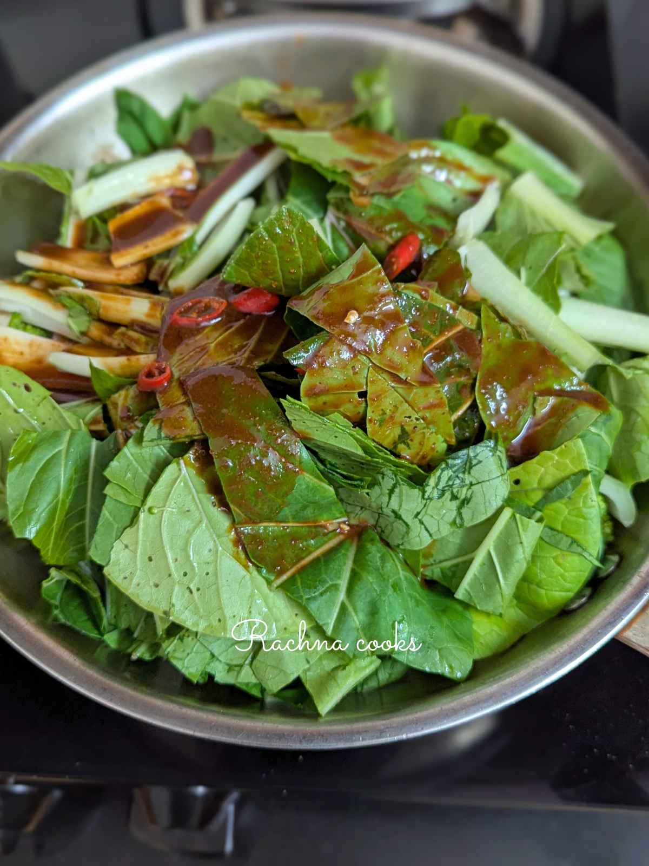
How long is the red chili slice located at x=198, y=312?
=> 1.0 inches
Find the true width of the red chili slice located at x=198, y=312.
=> 0.5 inches
Give me the longest visible dimension of the white bok choy stalk located at x=526, y=307.
=> 3.0 inches
Looking at the picture, what's the actual width of the white bok choy stalk located at x=526, y=307?
=> 0.6 inches
Can you estimate how far the white bok choy stalk located at x=526, y=307 is from the red chili slice located at x=198, y=312?
=> 5.5 inches
Looking at this photo, what's the depth of the green leafy vegetable located at x=194, y=562?
=> 13.9 inches
